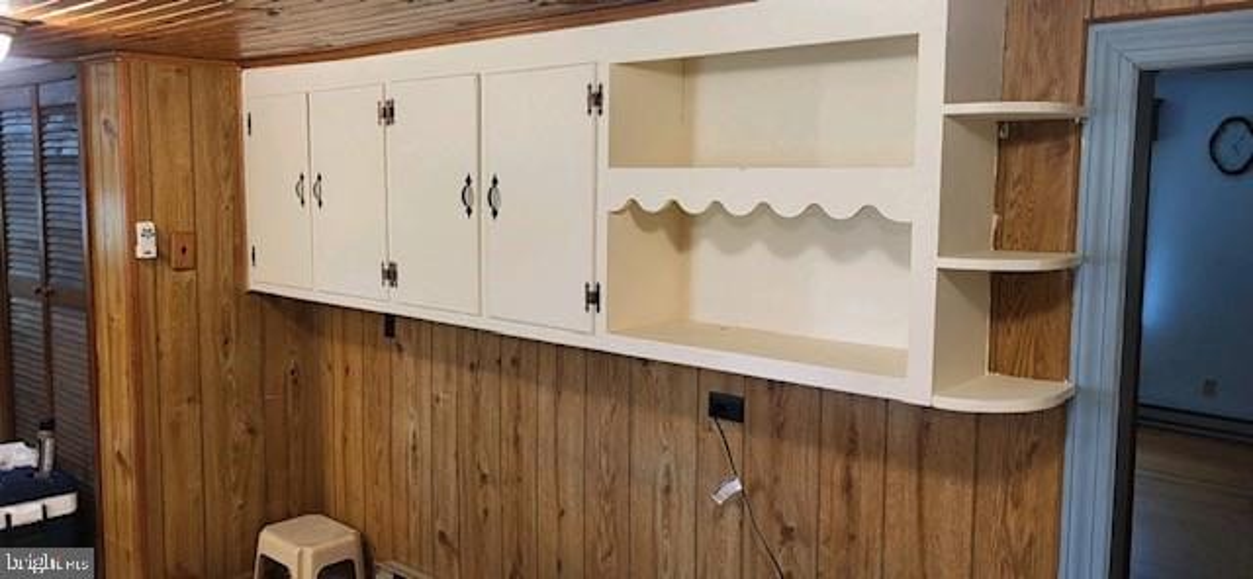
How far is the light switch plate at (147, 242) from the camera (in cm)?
339.8
